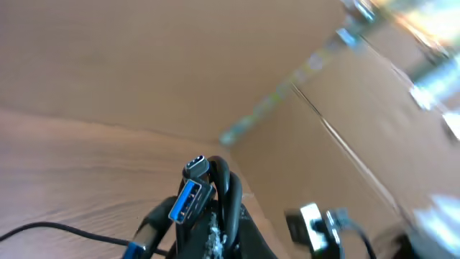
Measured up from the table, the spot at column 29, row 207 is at 0.0cm.
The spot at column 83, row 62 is 16.7cm above the table.
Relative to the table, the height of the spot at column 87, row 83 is 11.3cm.
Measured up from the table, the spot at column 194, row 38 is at 35.2cm.
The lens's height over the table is 48.7cm.
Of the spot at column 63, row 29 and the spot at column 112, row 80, the spot at column 112, row 80 is lower.
